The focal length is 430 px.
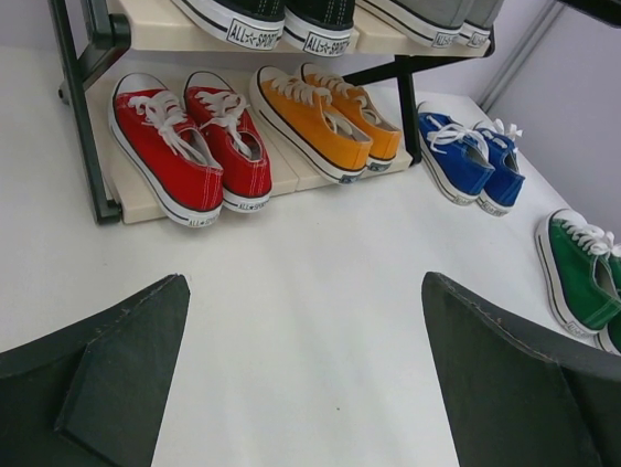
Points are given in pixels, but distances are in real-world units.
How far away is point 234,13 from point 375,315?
35.0cm

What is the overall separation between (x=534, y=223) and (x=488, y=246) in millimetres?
153

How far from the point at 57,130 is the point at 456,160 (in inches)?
23.01

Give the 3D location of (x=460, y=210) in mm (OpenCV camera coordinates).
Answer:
(244, -38, 706)

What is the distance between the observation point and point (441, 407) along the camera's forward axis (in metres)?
0.457

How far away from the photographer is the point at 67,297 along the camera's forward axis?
397mm

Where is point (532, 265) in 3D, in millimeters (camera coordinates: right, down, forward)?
(344, 50, 673)

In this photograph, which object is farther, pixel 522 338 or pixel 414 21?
pixel 414 21

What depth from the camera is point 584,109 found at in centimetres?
85.9

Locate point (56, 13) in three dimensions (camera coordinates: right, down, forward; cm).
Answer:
(-21.8, -18.8, 35.9)

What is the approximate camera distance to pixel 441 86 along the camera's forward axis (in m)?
0.978

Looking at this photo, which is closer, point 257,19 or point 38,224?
point 257,19

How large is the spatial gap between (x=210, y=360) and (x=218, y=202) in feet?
0.525

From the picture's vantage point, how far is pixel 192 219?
0.451 m

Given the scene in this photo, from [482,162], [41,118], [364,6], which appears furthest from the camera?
[482,162]

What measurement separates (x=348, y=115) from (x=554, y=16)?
23.02 inches

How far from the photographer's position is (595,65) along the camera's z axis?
83.5 centimetres

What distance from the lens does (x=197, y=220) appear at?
1.489 ft

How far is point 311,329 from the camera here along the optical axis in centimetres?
46.5

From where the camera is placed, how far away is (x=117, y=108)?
0.507 m

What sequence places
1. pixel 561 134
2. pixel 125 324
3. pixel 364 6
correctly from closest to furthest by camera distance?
pixel 125 324 < pixel 364 6 < pixel 561 134

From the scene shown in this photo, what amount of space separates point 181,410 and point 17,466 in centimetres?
33.2

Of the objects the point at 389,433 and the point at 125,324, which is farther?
the point at 389,433
